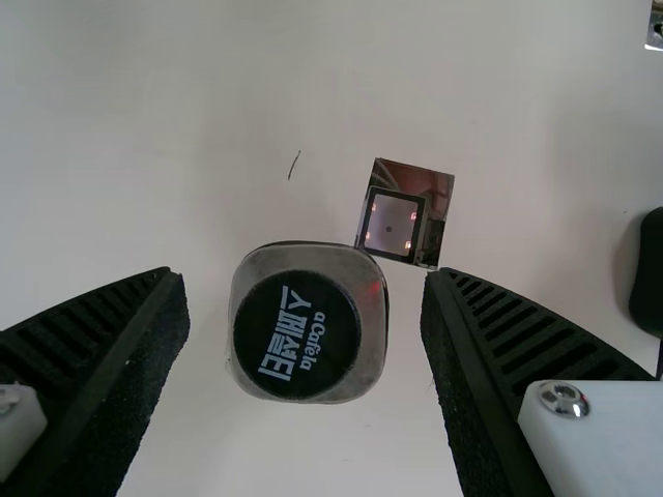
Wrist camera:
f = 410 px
Prompt: Where along the depth axis is the spot at pixel (376, 154), counting from the camera? Answer in millimetres. Format: JSON
Response: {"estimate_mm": 291}

Prompt: Camera distance of the spot at pixel (390, 49)? Answer in millimetres. Format: JSON
Response: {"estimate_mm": 298}

Prompt: Is the spot at pixel (292, 274) at a shallower depth than the spot at pixel (241, 35)? Format: JSON
Response: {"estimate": true}

Prompt: how far the spot at pixel (241, 35) from the spot at pixel (376, 154)
Answer in millimetres. Format: JSON
Response: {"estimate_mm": 135}

Prompt: Where along the depth axis is the spot at pixel (23, 112), counting from the camera? Answer in millimetres. Format: JSON
Response: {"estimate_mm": 292}

Prompt: What is the depth value of the spot at pixel (163, 28)? Answer in millimetres. Format: JSON
Response: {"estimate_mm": 299}

Prompt: Taking depth into account, what's the distance between the spot at pixel (292, 274) and the spot at pixel (395, 258)? Answer in millimetres. Format: JSON
Response: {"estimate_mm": 173}

